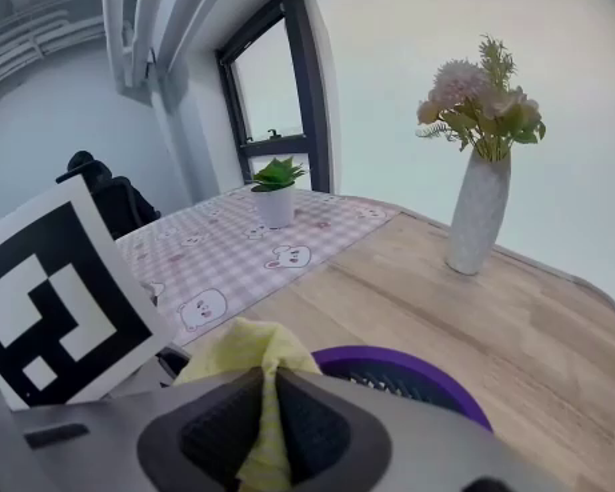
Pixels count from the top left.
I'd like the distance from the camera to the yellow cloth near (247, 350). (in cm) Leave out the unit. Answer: 10.9
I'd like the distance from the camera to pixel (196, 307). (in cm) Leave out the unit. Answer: 27.6
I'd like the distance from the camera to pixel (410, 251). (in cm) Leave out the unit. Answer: 36.5
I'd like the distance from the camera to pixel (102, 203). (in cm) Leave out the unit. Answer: 83.7
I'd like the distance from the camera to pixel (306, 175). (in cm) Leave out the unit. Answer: 127.8
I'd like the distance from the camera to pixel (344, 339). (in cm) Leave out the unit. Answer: 22.0
